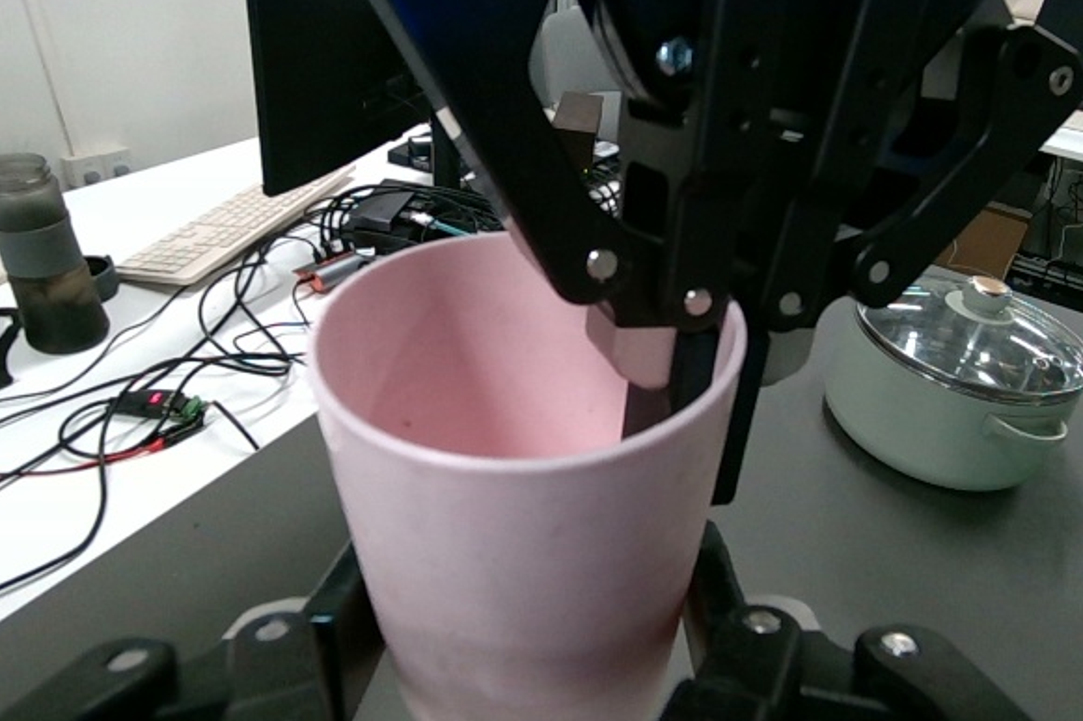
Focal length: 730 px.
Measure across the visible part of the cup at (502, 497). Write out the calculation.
Real size: about 5.5 cm
Opposite edges: (329, 458), (698, 543)
Size in pixels = sqrt((698 - 329)^2 + (543 - 458)^2) = 379 px
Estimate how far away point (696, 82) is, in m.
0.104
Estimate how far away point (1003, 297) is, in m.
0.733
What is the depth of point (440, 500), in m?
0.085
